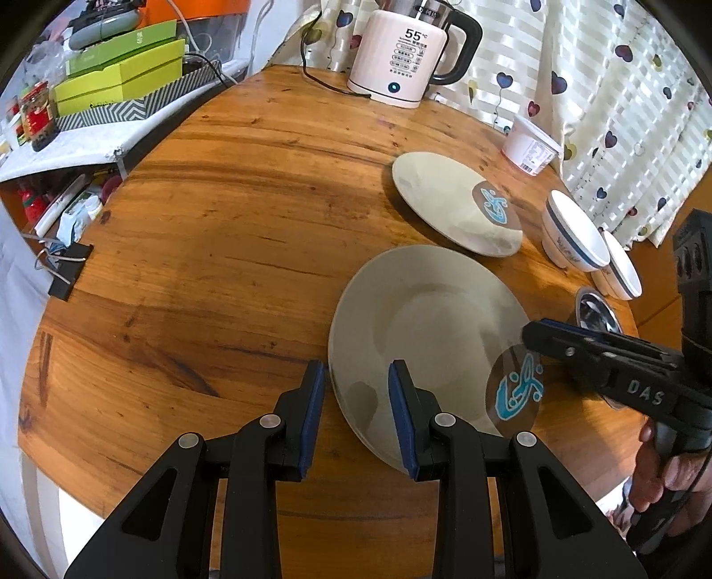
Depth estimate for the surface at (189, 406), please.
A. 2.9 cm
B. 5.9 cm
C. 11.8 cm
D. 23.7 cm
C.
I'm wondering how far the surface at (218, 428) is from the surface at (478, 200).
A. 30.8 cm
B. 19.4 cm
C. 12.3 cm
A.
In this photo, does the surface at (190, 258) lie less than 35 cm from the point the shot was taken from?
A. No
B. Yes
B.
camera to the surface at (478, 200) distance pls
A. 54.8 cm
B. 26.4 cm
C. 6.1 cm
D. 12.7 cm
B.
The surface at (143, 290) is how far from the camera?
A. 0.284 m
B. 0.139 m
B.
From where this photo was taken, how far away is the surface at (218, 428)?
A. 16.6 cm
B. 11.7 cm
B.
